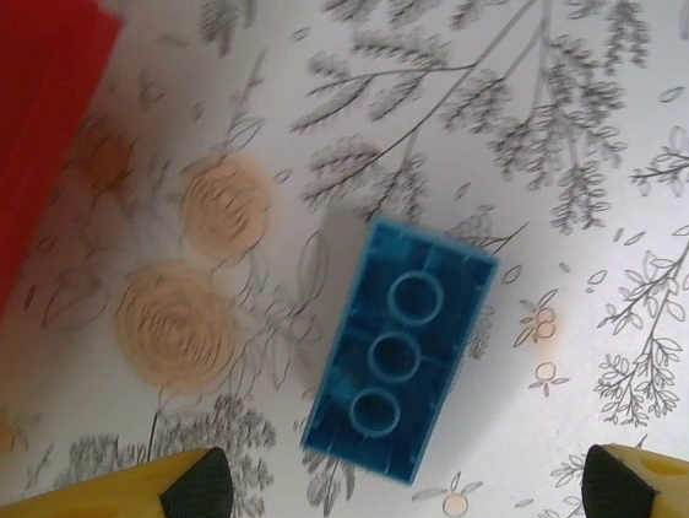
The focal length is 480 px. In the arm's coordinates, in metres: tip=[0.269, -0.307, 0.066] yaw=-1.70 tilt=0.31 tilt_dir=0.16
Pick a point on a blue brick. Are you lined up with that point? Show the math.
Blue brick: at (399, 349)
Spot straight below the gripper: (415, 410)
Gap right in the image: about -0.004 m
Gap up in the image: about 0.017 m
Image right, in the arm's axes = (cos(yaw), sin(yaw)) = (cos(-1.70), sin(-1.70)) = (-0.129, -0.992)
Image up, in the arm's axes = (-sin(yaw), cos(yaw)) = (0.992, -0.129)
Move = gap right * image right + gap up * image up = -0.004 * (-0.129, -0.992) + 0.017 * (0.992, -0.129) = (0.017, 0.002) m
Goal = tip + move = (0.269, -0.307) + (0.017, 0.002) = (0.286, -0.305) m
Length of the move = sqrt(0.017^2 + 0.002^2) = 0.017 m
Lined up (within 0.02 m)? 0.017 < 0.02, so yes
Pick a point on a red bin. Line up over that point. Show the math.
Red bin: at (37, 123)
Spot straight below the gripper: (415, 410)
Gap right in the image: about -0.085 m
Gap up in the image: about 0.072 m
Image right, in the arm's axes = (cos(yaw), sin(yaw)) = (cos(-1.70), sin(-1.70)) = (-0.129, -0.992)
Image up, in the arm's axes = (-sin(yaw), cos(yaw)) = (0.992, -0.129)
Move = gap right * image right + gap up * image up = -0.085 * (-0.129, -0.992) + 0.072 * (0.992, -0.129) = (0.082, 0.075) m
Goal = tip + move = (0.269, -0.307) + (0.082, 0.075) = (0.351, -0.232) m
Length of the move = sqrt(0.082^2 + 0.075^2) = 0.111 m
Lined up before the move (within 0.02 m)? 0.111 >= 0.02, so no
